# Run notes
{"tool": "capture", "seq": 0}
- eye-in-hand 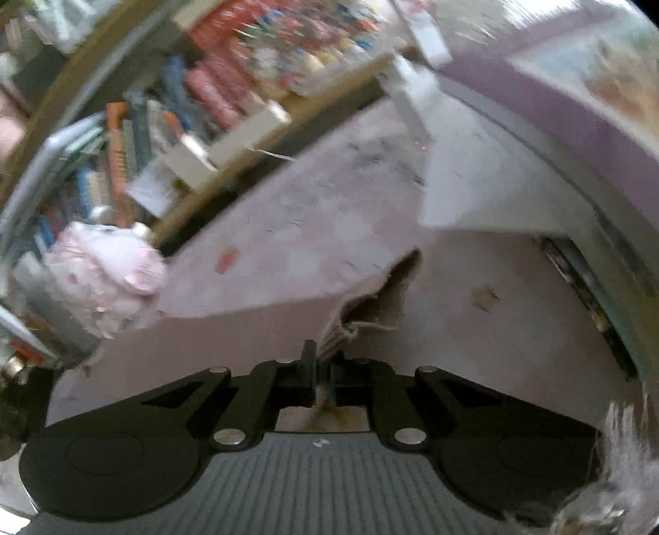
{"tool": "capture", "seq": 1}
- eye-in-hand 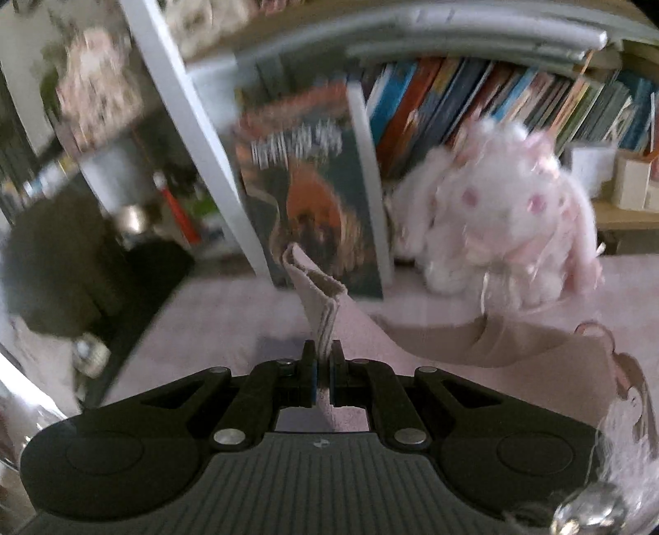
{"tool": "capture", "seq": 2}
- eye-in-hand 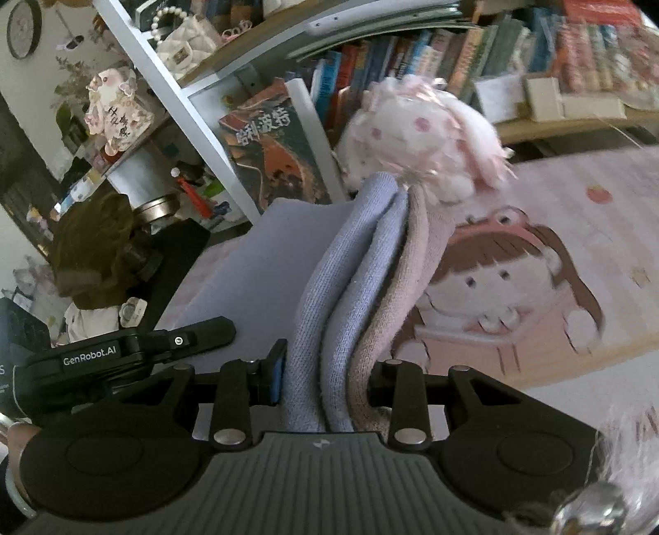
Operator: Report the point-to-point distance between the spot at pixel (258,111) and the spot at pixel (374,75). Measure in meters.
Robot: 0.195
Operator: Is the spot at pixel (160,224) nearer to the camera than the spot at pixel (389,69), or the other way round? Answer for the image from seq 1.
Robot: spot at pixel (389,69)
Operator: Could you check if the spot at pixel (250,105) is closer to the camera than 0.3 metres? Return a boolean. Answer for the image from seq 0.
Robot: false
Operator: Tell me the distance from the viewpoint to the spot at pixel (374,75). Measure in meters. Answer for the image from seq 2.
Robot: 0.413
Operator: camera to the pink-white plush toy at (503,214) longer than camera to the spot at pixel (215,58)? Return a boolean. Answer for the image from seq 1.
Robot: false
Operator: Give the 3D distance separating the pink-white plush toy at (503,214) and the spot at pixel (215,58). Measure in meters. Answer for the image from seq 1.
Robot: 0.358
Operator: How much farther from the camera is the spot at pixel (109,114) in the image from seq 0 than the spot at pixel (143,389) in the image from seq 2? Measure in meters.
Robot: 0.286
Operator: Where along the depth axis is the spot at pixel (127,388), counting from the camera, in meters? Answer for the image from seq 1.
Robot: 0.370
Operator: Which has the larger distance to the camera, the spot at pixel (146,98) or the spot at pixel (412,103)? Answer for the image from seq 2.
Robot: spot at pixel (146,98)
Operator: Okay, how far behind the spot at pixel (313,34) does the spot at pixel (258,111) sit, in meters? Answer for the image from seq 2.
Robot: 0.111
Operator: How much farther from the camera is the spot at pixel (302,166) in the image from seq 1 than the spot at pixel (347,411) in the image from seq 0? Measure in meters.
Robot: 0.133
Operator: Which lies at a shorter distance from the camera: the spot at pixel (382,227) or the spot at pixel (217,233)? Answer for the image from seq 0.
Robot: spot at pixel (382,227)
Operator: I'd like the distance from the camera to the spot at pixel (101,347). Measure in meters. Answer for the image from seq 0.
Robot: 0.438
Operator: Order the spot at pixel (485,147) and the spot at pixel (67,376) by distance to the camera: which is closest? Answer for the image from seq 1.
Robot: spot at pixel (485,147)
